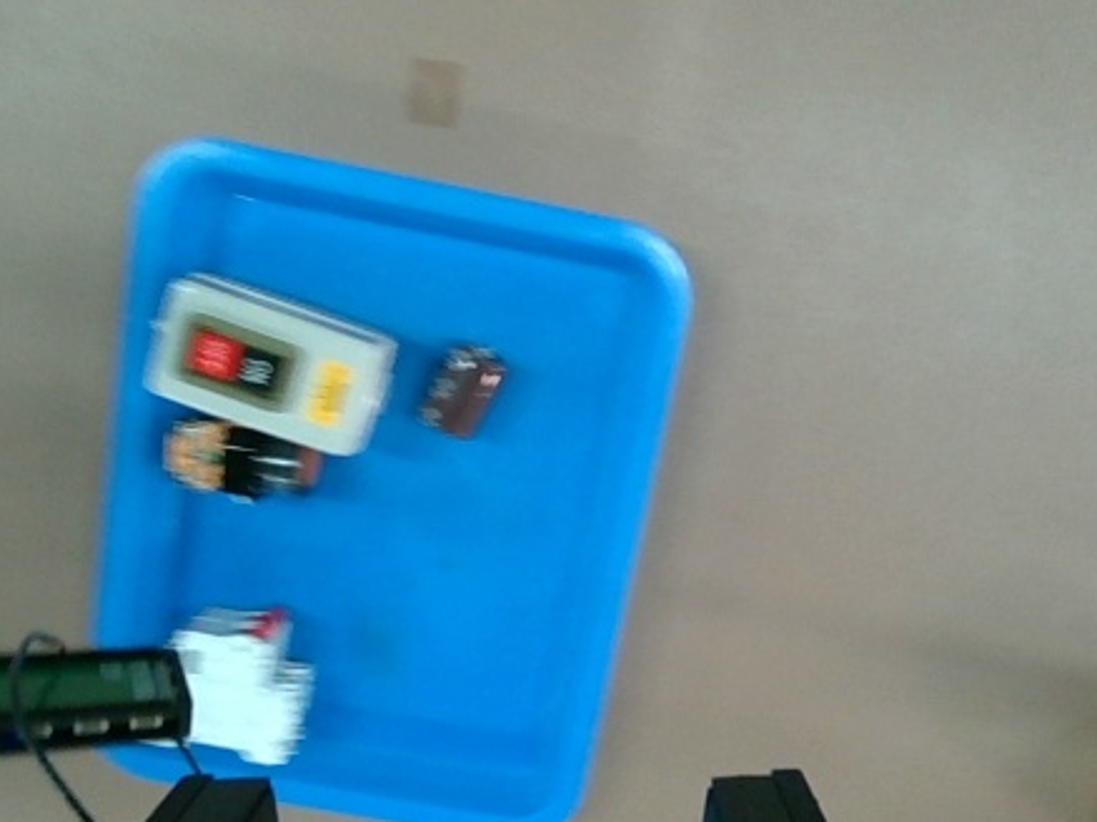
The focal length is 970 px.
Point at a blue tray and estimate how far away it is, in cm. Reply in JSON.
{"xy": [454, 575], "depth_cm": 52.1}
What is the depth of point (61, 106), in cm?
46.5
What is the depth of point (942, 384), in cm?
49.7
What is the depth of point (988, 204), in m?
0.476
